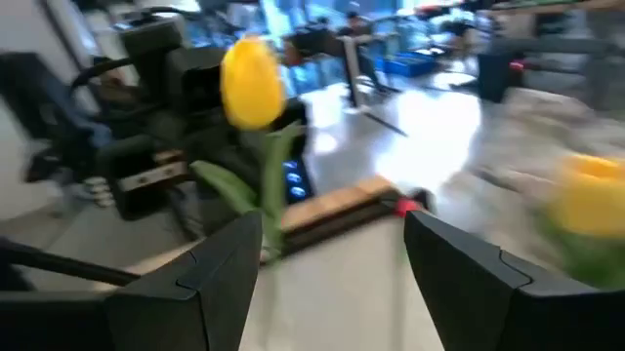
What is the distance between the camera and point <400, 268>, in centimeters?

It's about 55.8 cm away.

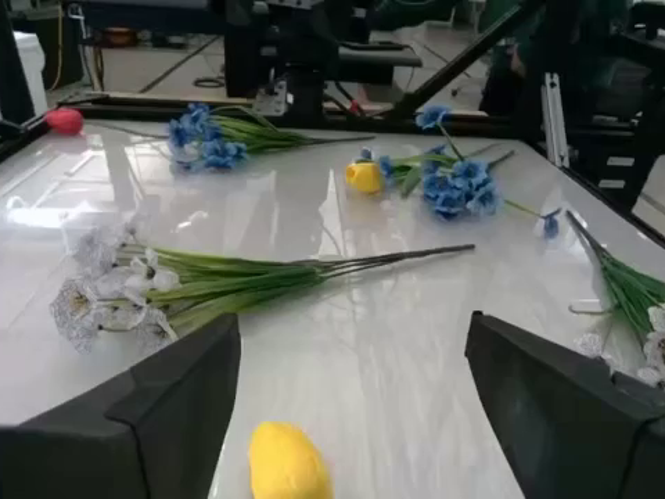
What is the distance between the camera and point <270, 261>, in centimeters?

It's about 39.1 cm away.

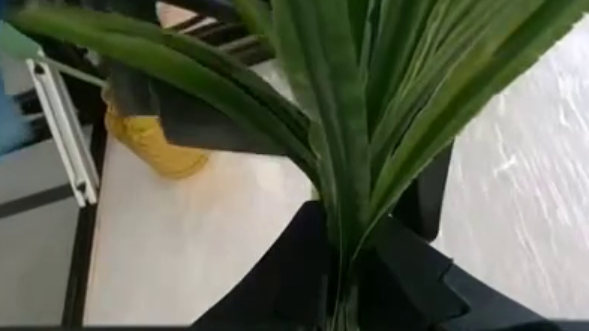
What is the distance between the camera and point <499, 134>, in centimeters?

It's about 37.9 cm away.

